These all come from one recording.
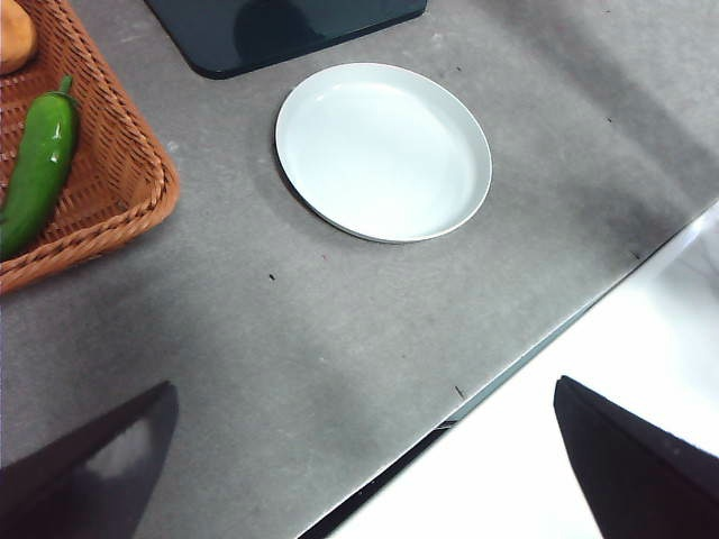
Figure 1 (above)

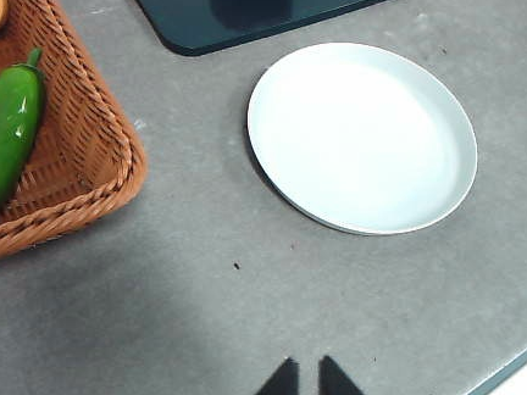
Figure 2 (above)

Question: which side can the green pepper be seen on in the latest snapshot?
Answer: left

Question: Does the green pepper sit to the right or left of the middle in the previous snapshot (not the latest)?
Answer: left

